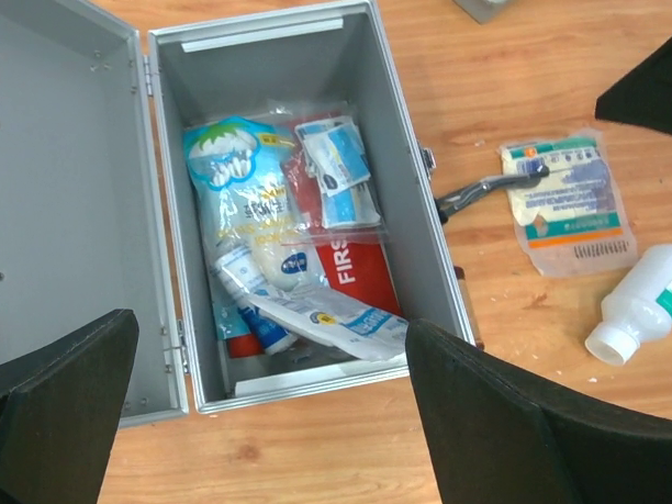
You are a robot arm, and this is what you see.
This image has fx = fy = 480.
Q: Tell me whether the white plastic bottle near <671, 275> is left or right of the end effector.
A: Right, no doubt.
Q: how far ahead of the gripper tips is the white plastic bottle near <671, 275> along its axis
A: Roughly 0.143 metres.
